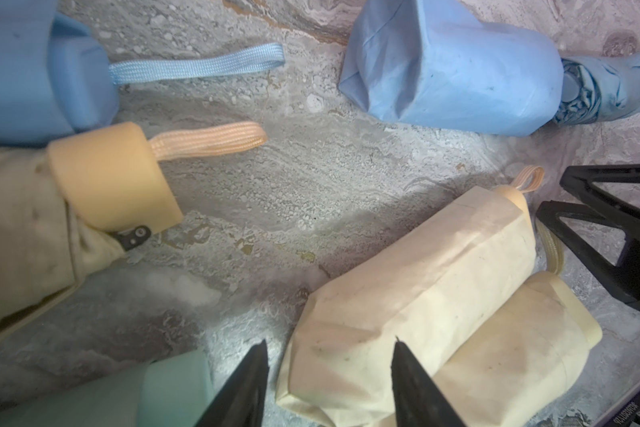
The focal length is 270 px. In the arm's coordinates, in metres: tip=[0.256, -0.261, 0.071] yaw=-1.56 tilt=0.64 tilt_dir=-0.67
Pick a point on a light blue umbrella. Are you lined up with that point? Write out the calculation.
Light blue umbrella: at (615, 86)
Where the gripper would land if it went straight down: (304, 324)
Error right in the image ≈ 0.241 m
Error up in the image ≈ 0.130 m
Image right, in the arm's axes = (cos(yaw), sin(yaw)) = (cos(-1.56), sin(-1.56)) = (0.011, -1.000)
Image up, in the arm's axes = (-sin(yaw), cos(yaw)) = (1.000, 0.011)
Move = error right · image right + error up · image up = 0.241 · (0.011, -1.000) + 0.130 · (1.000, 0.011) = (0.133, -0.240) m
New position = tip + move = (0.256, -0.261) + (0.133, -0.240) = (0.389, -0.501) m
Length of the move = √(0.133² + (-0.240)²) = 0.274 m
Lined up (within 0.02 m)? 0.274 ≥ 0.02, so no
